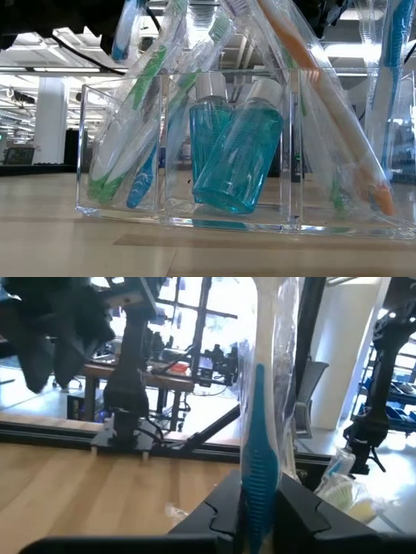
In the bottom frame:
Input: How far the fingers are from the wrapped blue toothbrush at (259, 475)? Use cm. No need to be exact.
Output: 3 centimetres.
